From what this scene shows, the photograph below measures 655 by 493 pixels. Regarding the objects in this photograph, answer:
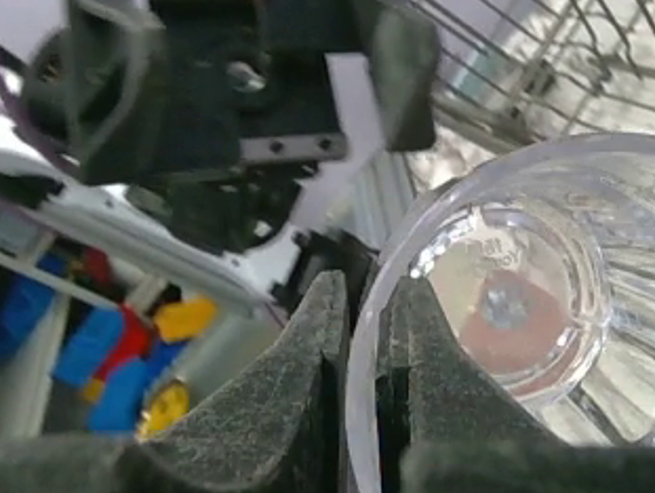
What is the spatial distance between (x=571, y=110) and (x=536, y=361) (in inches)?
21.64

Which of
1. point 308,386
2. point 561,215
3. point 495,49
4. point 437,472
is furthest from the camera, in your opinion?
point 495,49

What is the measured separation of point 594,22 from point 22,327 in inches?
105.63

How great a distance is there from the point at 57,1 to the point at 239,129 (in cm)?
55.0

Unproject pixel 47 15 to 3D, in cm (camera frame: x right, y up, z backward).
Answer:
(-26.8, 22.3, -81.1)

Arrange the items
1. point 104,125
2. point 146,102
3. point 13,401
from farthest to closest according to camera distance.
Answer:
point 13,401 → point 104,125 → point 146,102

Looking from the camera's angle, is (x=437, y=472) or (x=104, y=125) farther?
(x=104, y=125)

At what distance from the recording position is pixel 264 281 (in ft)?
2.258

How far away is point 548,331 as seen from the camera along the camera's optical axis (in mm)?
212

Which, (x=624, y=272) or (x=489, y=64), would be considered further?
(x=489, y=64)

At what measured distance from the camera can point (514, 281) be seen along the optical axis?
8.35 inches

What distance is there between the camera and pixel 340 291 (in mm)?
131

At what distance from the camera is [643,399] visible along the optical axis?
8.12 inches

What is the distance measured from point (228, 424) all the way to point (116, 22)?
22.8 centimetres

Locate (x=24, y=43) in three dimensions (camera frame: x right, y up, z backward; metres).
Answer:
(-0.293, 0.199, -0.824)

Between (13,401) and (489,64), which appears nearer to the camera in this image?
(489,64)

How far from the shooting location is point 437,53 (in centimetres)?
26.8

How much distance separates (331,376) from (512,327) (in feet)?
0.400

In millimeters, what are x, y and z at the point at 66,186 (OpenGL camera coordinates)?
(-196, 46, -647)

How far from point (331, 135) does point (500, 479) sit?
316 mm

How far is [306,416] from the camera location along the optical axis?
0.278 feet

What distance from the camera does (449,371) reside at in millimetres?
96

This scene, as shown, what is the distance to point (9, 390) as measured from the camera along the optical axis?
2.893 meters
